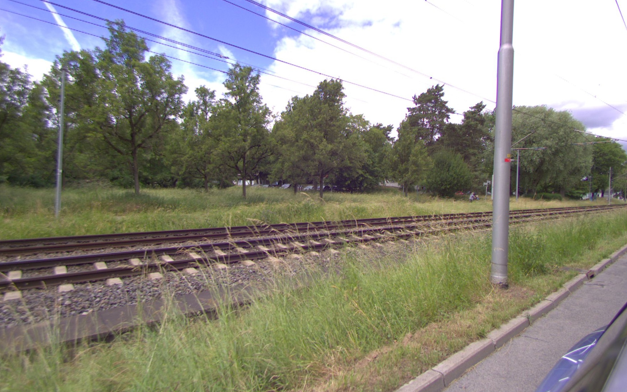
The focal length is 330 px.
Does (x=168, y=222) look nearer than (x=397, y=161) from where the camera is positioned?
Yes

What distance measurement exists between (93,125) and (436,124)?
4592 cm

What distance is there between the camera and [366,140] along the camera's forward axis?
53641 millimetres

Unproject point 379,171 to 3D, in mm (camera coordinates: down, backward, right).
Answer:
(-3607, -50870, 10060)

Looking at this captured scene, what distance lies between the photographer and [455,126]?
4635 cm

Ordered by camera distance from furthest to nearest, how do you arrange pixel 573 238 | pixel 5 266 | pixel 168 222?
pixel 168 222, pixel 573 238, pixel 5 266

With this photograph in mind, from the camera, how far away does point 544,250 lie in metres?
6.39

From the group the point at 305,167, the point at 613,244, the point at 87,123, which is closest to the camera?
the point at 613,244

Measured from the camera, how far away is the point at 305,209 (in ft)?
64.6

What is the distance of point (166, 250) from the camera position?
752 centimetres

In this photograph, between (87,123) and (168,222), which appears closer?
(168,222)

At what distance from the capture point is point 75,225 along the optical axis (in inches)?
472

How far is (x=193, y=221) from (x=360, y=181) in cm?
3787

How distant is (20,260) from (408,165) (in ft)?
115

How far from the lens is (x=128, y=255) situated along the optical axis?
23.0ft

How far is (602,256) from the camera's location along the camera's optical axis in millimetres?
7714

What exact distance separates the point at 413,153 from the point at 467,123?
49.5ft

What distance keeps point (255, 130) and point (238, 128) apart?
7.34ft

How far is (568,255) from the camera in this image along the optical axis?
25.7 feet

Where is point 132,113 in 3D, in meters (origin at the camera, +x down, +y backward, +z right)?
(-4.42, -18.32, -10.14)

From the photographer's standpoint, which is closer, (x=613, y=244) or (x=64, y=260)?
(x=64, y=260)

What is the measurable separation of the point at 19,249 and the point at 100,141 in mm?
14204

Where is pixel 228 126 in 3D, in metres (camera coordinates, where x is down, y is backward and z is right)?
(-4.63, -22.81, -5.87)
